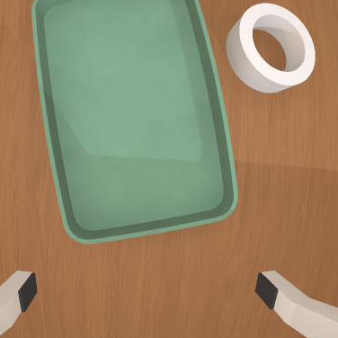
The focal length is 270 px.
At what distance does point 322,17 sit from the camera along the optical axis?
34.0cm

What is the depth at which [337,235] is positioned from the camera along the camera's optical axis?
1.201 feet

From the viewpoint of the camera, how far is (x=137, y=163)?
1.026 ft

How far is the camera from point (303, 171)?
34.8 centimetres

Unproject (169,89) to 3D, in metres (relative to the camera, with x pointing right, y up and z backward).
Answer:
(0.002, 0.096, -0.312)

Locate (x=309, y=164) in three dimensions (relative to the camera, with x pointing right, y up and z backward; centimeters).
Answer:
(20.3, 0.7, -34.9)

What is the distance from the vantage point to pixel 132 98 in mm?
307

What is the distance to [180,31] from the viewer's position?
30.9 cm

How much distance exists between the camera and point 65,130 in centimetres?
29.8

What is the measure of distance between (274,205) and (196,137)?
143mm

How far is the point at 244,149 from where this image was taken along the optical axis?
1.092ft

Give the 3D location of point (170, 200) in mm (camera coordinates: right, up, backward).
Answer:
(2, -38, -321)

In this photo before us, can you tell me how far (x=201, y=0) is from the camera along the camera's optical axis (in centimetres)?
31.3
